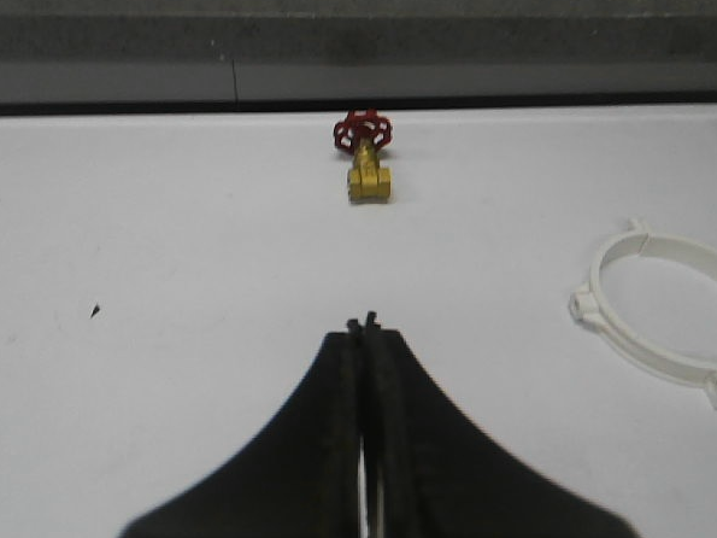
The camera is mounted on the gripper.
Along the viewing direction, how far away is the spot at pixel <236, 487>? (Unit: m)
0.068 m
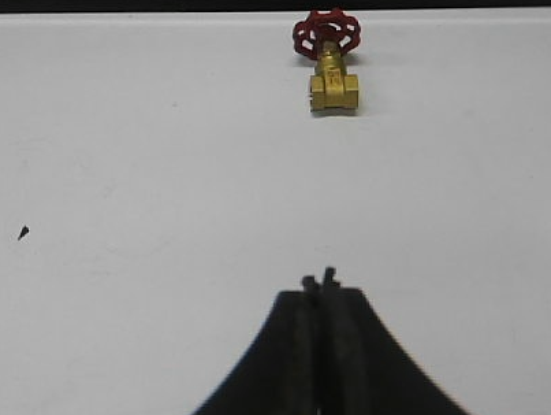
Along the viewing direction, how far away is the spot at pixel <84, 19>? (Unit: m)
0.556 m
